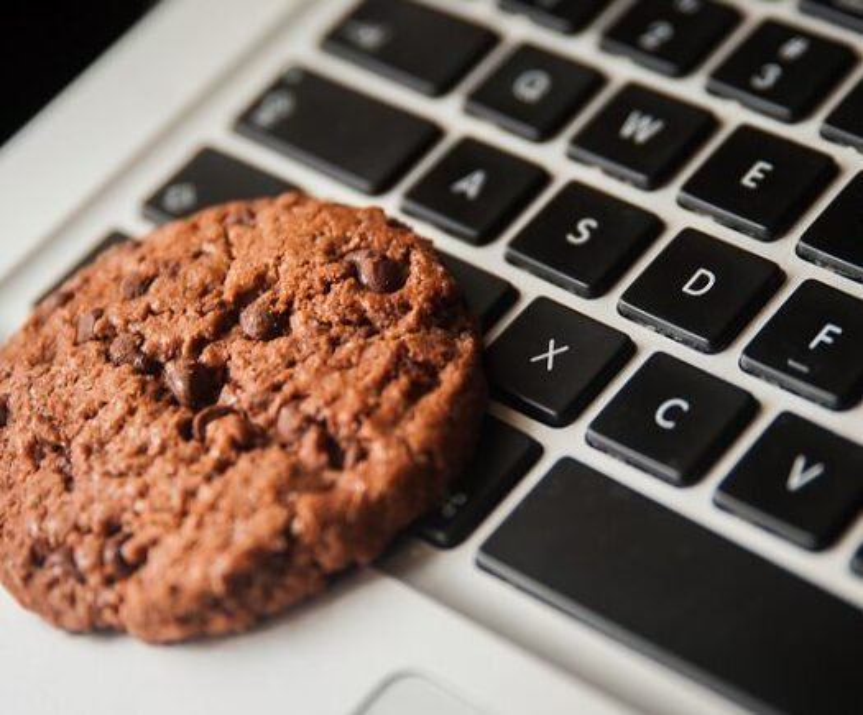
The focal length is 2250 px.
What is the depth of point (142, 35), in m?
0.379
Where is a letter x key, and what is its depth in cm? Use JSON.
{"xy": [554, 362], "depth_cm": 30.6}
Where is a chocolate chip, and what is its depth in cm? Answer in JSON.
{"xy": [377, 270], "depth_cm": 30.5}
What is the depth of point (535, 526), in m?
0.292
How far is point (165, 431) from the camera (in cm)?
29.6
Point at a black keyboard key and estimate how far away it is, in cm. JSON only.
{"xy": [337, 130], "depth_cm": 34.8}
